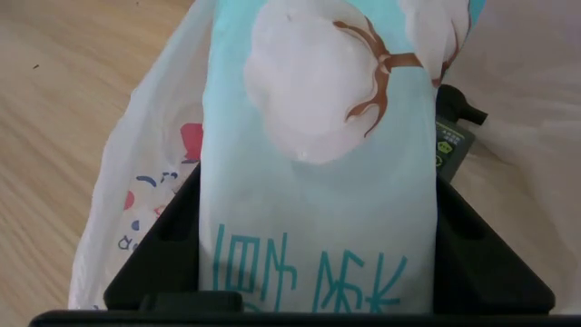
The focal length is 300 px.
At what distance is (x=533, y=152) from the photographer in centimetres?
19.0

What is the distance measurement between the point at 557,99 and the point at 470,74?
58mm

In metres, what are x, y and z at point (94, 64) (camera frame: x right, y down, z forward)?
(-0.213, -0.107, 0.323)

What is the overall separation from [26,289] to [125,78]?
0.673ft

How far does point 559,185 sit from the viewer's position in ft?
0.578

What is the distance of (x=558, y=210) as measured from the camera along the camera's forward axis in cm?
18.0

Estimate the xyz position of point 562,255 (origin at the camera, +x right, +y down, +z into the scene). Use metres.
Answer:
(0.162, 0.056, 0.174)

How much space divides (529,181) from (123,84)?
358 mm

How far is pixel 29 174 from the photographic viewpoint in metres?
0.239

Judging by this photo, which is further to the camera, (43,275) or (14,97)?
(14,97)

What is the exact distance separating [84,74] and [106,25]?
0.317 feet

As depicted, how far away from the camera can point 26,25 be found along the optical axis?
37.5 cm

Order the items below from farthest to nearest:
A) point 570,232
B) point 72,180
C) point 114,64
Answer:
point 114,64, point 72,180, point 570,232

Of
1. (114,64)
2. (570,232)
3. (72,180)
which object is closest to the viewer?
(570,232)

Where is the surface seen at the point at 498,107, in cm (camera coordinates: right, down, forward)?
(15.0, -3.9, 21.0)

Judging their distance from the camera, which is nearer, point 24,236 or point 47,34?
point 24,236

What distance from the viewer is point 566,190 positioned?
0.566 feet

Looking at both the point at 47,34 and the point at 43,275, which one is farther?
the point at 47,34

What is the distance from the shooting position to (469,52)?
210 millimetres

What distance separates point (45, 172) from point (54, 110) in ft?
0.250

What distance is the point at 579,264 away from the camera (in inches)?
6.54

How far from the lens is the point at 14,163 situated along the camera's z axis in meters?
0.246

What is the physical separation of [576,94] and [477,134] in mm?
64
